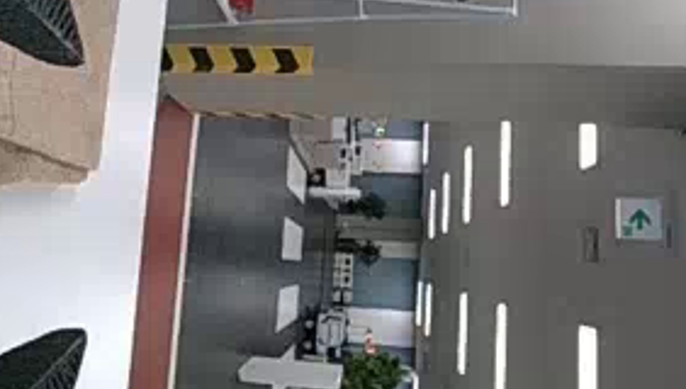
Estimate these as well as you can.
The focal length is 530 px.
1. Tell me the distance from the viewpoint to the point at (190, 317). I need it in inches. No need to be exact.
132 inches
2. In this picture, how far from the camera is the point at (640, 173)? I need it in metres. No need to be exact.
3.33 metres
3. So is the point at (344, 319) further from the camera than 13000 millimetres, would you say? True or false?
false
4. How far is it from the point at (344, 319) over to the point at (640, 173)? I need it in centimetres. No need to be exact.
727 centimetres
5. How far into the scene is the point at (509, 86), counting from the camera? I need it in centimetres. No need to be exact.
239 centimetres
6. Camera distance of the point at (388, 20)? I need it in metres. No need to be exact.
2.22 metres
